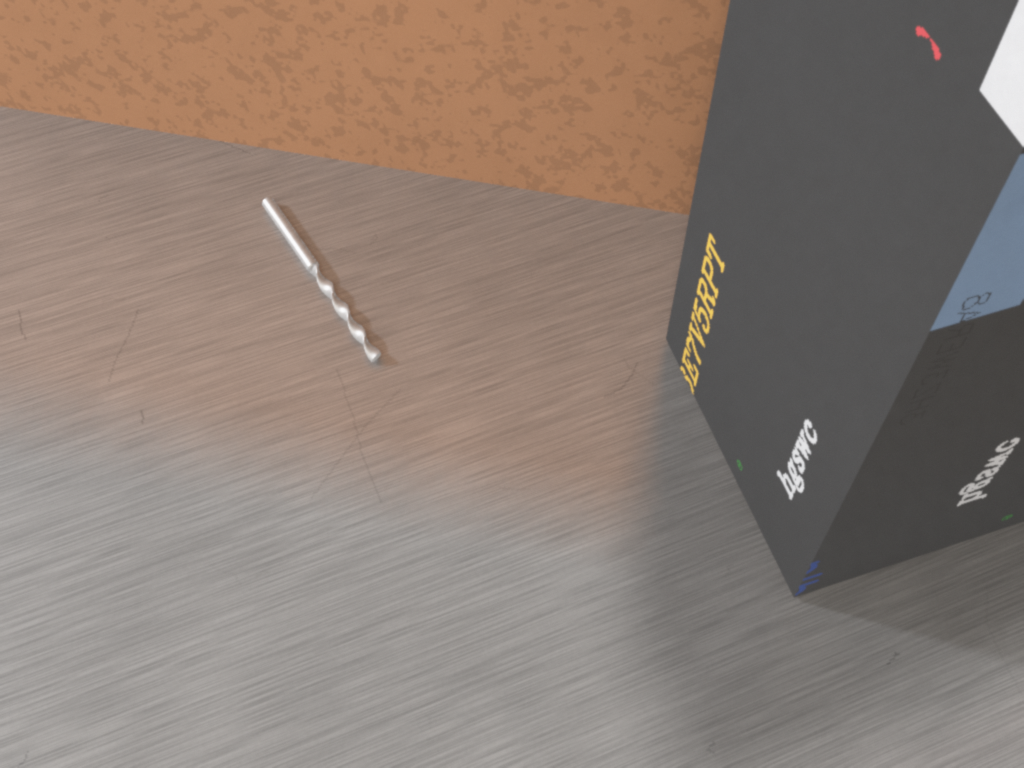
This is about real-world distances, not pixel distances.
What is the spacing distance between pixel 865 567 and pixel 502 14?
0.441 feet

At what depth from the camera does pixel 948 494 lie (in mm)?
214

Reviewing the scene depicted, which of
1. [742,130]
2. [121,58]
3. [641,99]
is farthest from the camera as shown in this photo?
[121,58]

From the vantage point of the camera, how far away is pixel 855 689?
0.225 m

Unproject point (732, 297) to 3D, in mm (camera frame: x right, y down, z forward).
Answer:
(41, -16, 222)

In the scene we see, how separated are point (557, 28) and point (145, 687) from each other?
0.509 feet

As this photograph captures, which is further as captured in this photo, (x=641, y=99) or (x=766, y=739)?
(x=641, y=99)

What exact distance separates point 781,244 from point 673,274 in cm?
8.4

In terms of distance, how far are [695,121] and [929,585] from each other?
110 millimetres

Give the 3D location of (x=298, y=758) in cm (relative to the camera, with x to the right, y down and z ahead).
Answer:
(-3.9, 6.8, 21.8)

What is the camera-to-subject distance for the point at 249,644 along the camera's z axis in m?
0.230

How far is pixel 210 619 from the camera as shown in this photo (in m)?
0.233

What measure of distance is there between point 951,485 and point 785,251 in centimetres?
5.4

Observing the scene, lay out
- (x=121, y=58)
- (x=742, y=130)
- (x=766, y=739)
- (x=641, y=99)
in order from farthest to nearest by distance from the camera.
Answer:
(x=121, y=58)
(x=641, y=99)
(x=766, y=739)
(x=742, y=130)

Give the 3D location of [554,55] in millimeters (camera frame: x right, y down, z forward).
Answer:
(9, -70, 255)

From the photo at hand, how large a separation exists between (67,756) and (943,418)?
6.47 inches

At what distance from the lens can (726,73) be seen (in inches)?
7.78

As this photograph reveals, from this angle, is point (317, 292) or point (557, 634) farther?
point (317, 292)

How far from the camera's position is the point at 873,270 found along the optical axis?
168 mm

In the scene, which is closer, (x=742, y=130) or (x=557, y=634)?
(x=742, y=130)

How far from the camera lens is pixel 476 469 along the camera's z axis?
25.1cm

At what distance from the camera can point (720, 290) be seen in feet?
0.745

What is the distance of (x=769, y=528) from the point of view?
0.237 metres
